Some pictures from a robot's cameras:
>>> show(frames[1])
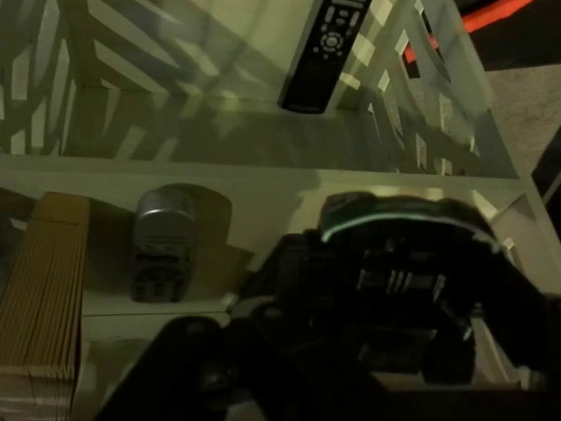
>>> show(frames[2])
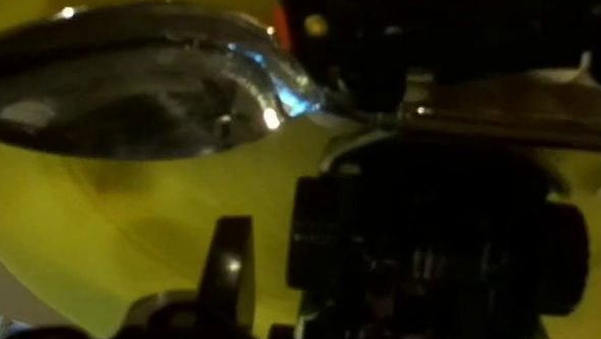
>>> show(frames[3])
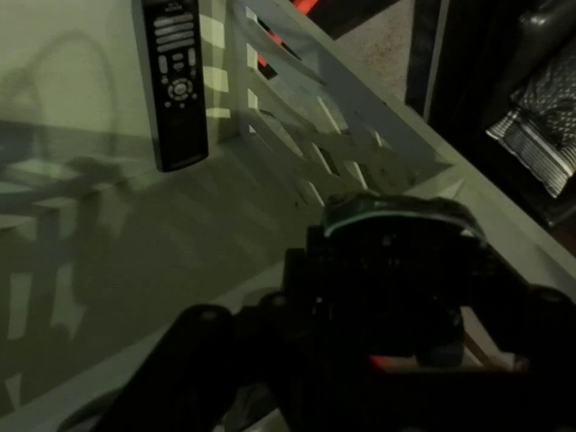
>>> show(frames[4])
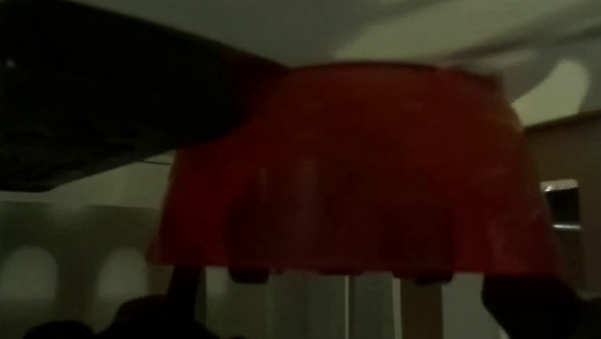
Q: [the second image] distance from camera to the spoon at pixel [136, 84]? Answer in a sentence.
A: The spoon at pixel [136, 84] is at a depth of 14.3 centimeters.
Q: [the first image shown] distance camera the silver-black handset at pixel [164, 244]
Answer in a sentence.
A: From where the picture was taken, the silver-black handset at pixel [164, 244] is about 32.6 centimeters away.
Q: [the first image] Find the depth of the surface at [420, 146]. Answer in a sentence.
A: In camera coordinates, the surface at [420, 146] has a depth of 52.6 centimeters.
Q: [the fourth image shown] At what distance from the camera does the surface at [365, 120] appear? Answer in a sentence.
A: As far as I can tell, the surface at [365, 120] is 11.5 centimeters from the camera.
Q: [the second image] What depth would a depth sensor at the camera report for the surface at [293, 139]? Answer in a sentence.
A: The surface at [293, 139] is at a depth of 17.5 centimeters.
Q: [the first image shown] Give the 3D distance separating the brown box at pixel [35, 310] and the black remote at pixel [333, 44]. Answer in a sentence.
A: The distance separating the brown box at pixel [35, 310] and the black remote at pixel [333, 44] is roughly 46.1 centimeters.
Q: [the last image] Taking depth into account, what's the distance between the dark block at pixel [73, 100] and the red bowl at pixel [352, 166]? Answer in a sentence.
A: The direct distance between the dark block at pixel [73, 100] and the red bowl at pixel [352, 166] works out to 5.7 centimeters.
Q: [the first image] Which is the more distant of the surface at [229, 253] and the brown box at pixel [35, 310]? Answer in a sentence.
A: Of the surface at [229, 253] and the brown box at pixel [35, 310], the camera is farther from the surface at [229, 253].
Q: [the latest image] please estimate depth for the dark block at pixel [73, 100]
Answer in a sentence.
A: The estimated depth of the dark block at pixel [73, 100] from the camera is 9.6 centimeters.
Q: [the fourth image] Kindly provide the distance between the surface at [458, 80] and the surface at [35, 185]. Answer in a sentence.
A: Taking depth into account, the surface at [458, 80] and the surface at [35, 185] are 15.1 centimeters apart.
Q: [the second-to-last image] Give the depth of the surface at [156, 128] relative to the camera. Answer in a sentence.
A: The z-distance from the camera to the surface at [156, 128] is 50.8 centimeters.
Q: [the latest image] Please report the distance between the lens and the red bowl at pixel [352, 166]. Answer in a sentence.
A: The picture puts the red bowl at pixel [352, 166] at a depth of 11.0 centimeters.
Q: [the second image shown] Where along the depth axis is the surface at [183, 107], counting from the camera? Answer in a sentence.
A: The depth of the surface at [183, 107] is 14.8 centimeters.
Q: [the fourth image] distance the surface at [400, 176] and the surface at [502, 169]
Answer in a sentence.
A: Measured point to point, the surface at [400, 176] and the surface at [502, 169] are 2.7 centimeters apart.
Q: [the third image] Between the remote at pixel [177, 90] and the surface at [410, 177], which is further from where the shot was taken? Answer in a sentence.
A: Between the remote at pixel [177, 90] and the surface at [410, 177], the one that lies farther from the camera is the remote at pixel [177, 90].
